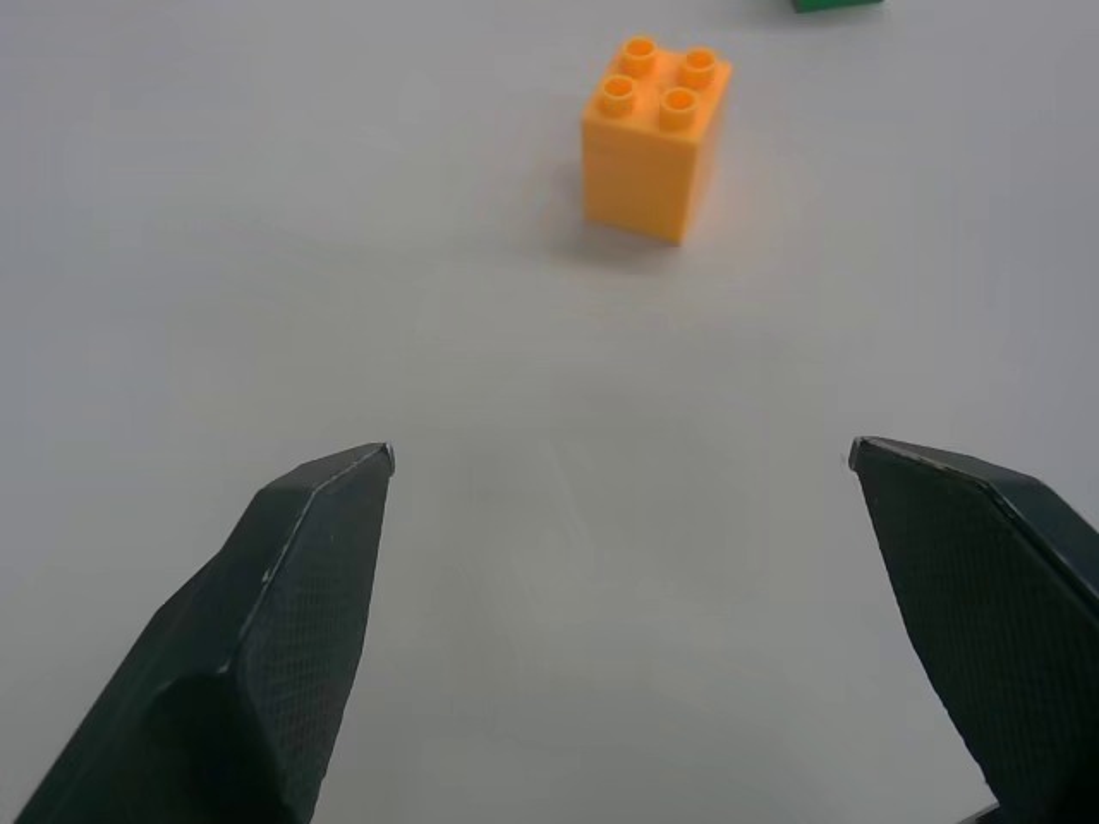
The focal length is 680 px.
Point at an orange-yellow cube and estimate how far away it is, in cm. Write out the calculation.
Position in the image: (653, 141)
Opposite edges: (623, 229), (669, 49)
Apparent size = sqrt((669 - 623)**2 + (229 - 49)**2) = 186 px
Real size ~ 4.6 cm
Distance from the camera = focal length * real size / apparent size = 680 * 4.6 / 186 = 16.8 cm
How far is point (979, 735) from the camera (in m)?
0.071
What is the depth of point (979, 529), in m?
0.072
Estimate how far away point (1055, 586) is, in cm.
6.3
